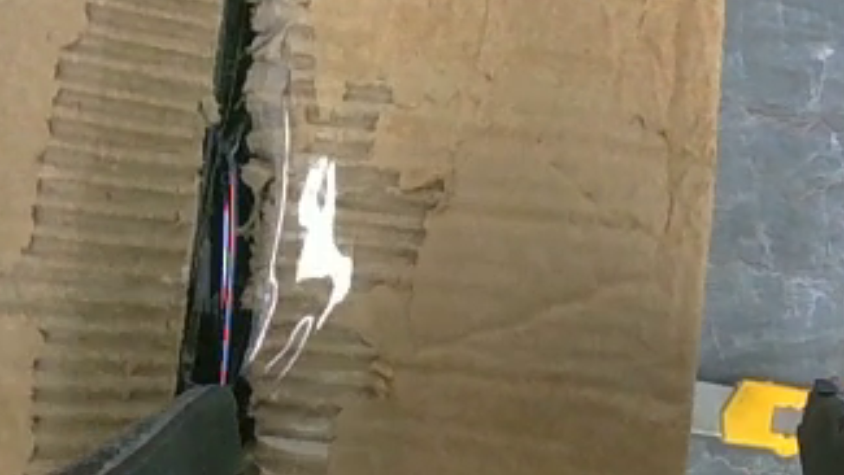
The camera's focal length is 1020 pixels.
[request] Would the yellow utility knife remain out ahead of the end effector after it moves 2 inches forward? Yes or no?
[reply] Yes.
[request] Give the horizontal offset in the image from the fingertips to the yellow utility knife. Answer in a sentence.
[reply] The left-right offset of the yellow utility knife with respect to the end effector is 3.2 inches to the right.
